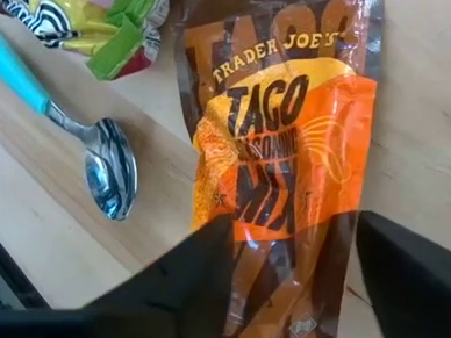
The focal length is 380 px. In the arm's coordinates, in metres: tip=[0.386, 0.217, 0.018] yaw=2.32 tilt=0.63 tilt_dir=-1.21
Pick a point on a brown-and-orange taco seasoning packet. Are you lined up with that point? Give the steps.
Brown-and-orange taco seasoning packet: at (280, 160)
Going straight down, the gripper lands at: (303, 233)
Offset right in the picture ≈ -0.006 m
Offset up in the picture ≈ 0.020 m
Picture right, in the arm's axes = (cos(yaw), sin(yaw)) = (cos(2.32), sin(2.32)) = (-0.681, 0.732)
Picture up, in the arm's axes = (-sin(yaw), cos(yaw)) = (-0.732, -0.681)
Move = offset right × picture right + offset up × picture up = -0.006 × (-0.681, 0.732) + 0.020 × (-0.732, -0.681) = (-0.011, -0.018) m
New position = tip + move = (0.386, 0.217) + (-0.011, -0.018) = (0.375, 0.199) m
Distance to move = √((-0.011)² + (-0.018)²) = 0.021 m
Lined up (within 0.02 m)? 0.021 ≥ 0.02, so no
